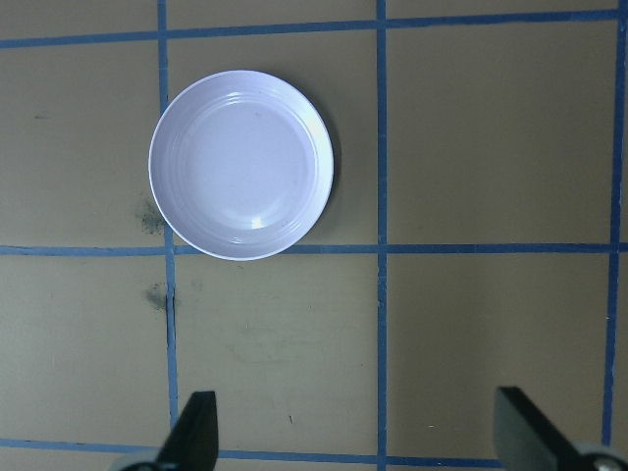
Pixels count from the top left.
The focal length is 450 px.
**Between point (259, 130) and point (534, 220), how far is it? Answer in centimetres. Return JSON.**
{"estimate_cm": 31.0}

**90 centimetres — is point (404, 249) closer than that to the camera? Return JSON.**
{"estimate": true}

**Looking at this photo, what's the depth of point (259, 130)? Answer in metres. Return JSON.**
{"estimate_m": 0.499}

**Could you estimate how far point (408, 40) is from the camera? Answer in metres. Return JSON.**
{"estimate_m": 0.481}

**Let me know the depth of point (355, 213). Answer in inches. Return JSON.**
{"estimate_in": 19.6}

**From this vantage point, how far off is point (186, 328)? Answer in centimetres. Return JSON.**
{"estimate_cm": 52.5}

